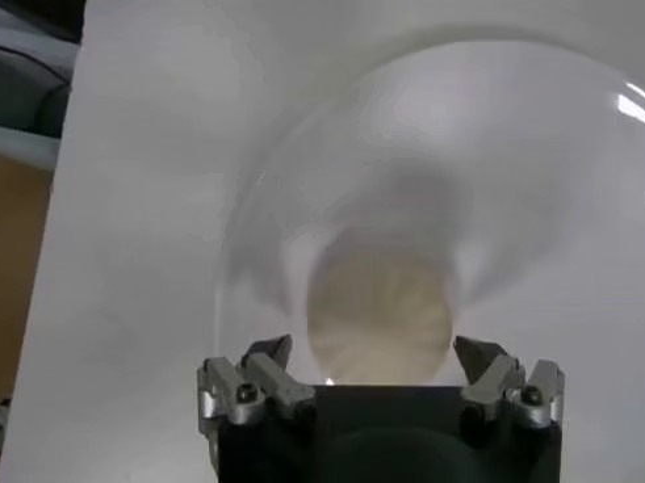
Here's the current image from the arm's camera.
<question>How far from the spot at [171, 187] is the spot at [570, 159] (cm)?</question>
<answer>24.0 centimetres</answer>
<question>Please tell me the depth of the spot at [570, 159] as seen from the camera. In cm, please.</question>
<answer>24.9 centimetres</answer>
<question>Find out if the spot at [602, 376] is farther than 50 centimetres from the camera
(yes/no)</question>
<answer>No</answer>
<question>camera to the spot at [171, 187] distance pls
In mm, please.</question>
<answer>261 millimetres</answer>
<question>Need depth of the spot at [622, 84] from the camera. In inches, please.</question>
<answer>9.6 inches</answer>
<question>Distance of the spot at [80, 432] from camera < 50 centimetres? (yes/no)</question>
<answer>Yes</answer>
